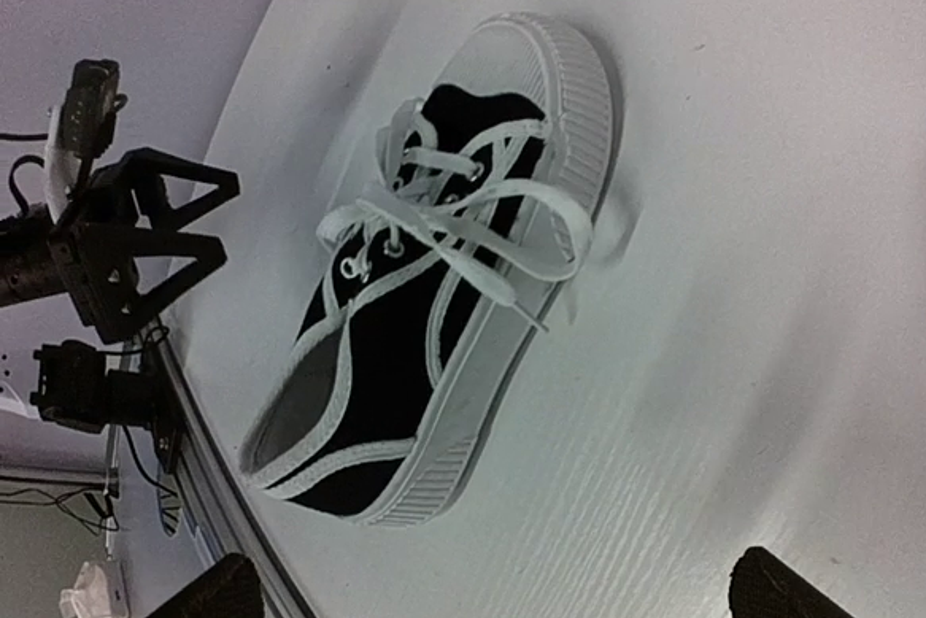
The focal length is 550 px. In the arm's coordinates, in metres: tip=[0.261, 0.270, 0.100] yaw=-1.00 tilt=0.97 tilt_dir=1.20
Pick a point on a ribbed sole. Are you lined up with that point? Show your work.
Ribbed sole: pixel (429, 483)
Spot straight below the gripper: (698, 520)
Error right in the image ≈ -0.107 m
Error up in the image ≈ 0.013 m
Image right, in the arm's axes = (cos(yaw), sin(yaw)) = (cos(-1.00), sin(-1.00)) = (0.540, -0.841)
Image up, in the arm's axes = (-sin(yaw), cos(yaw)) = (0.841, 0.540)
Move = error right × image right + error up × image up = -0.107 × (0.540, -0.841) + 0.013 × (0.841, 0.540) = (-0.047, 0.097) m
Goal = tip + move = (0.261, 0.270) + (-0.047, 0.097) = (0.214, 0.367) m
Length of the move = √((-0.047)² + 0.097²) = 0.108 m
Lined up (within 0.02 m)? 0.108 ≥ 0.02, so no
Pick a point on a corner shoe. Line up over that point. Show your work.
Corner shoe: pixel (456, 245)
Spot straight below the gripper: (698, 520)
Error right in the image ≈ -0.062 m
Error up in the image ≈ 0.098 m
Image right, in the arm's axes = (cos(yaw), sin(yaw)) = (cos(-1.00), sin(-1.00)) = (0.540, -0.841)
Image up, in the arm's axes = (-sin(yaw), cos(yaw)) = (0.841, 0.540)
Move = error right × image right + error up × image up = -0.062 × (0.540, -0.841) + 0.098 × (0.841, 0.540) = (0.049, 0.105) m
Goal = tip + move = (0.261, 0.270) + (0.049, 0.105) = (0.310, 0.375) m
Length of the move = √(0.049² + 0.105²) = 0.116 m
Lined up before the move (within 0.02 m)? 0.116 ≥ 0.02, so no
